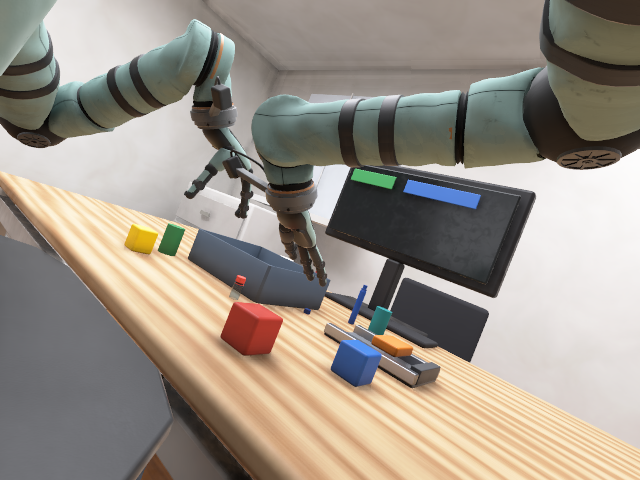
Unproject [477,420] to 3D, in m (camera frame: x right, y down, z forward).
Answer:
(0.275, 0.315, 0.614)

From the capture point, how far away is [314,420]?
0.40 m

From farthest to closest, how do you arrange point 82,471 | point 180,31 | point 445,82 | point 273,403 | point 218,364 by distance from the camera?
1. point 180,31
2. point 445,82
3. point 218,364
4. point 273,403
5. point 82,471

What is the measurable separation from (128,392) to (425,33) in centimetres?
297.2

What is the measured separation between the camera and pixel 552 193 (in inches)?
87.69

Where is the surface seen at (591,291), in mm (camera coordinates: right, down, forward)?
(1549, 294, 2006)

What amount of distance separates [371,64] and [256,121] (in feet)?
10.65

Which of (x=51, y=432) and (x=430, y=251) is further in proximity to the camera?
(x=430, y=251)

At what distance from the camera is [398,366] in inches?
26.08

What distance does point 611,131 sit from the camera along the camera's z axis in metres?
0.22

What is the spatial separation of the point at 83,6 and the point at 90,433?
356.8cm

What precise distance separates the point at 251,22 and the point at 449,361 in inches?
136.76

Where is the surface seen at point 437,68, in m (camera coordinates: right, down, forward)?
(0.967, -1.411, 2.895)

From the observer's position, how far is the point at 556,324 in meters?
2.06

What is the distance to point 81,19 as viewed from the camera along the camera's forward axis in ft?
8.78

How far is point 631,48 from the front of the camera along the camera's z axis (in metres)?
0.16

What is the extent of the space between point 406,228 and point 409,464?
974 mm

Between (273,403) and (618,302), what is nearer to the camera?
(273,403)

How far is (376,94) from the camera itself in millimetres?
3213

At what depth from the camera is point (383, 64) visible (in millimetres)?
3146

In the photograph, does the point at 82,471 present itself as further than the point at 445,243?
No

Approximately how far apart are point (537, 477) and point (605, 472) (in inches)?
9.63

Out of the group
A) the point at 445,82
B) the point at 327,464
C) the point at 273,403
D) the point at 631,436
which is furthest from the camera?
the point at 445,82
